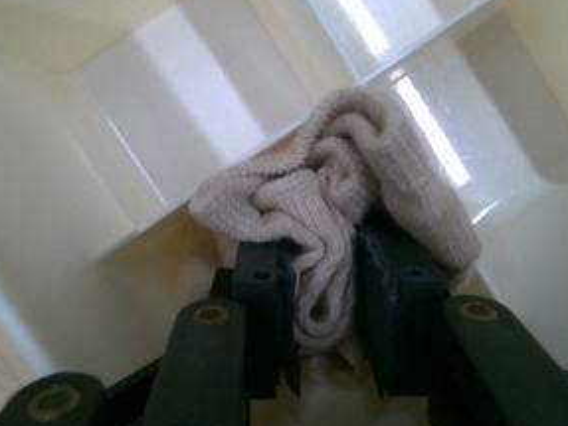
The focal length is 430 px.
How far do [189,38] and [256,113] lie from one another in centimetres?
3.1

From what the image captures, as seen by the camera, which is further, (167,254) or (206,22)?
(206,22)

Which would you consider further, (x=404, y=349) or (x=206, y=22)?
(x=206, y=22)

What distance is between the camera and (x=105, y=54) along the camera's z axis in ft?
0.426

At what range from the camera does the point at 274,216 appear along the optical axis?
0.086m

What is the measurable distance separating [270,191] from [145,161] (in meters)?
0.062

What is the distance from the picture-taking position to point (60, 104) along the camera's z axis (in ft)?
0.392

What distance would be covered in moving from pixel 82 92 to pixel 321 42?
0.073m

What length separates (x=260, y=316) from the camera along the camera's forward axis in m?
0.074

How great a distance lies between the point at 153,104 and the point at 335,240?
0.259ft

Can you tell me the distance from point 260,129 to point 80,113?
5.3 cm

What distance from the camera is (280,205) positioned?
0.281 ft

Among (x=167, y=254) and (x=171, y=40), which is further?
(x=171, y=40)

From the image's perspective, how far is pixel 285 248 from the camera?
3.40 inches

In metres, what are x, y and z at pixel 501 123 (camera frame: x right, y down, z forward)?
(0.067, -0.027, 0.132)

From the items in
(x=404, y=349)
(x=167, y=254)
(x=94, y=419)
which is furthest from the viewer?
(x=167, y=254)

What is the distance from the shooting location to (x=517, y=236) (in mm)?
134

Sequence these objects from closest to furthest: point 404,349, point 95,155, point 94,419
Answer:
1. point 94,419
2. point 404,349
3. point 95,155

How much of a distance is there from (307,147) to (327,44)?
0.055 metres

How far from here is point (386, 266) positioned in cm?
7.7

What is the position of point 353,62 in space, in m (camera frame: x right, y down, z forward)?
(0.021, -0.045, 0.128)

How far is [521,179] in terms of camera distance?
0.133 metres

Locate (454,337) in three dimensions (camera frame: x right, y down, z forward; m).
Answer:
(0.025, 0.018, 0.064)
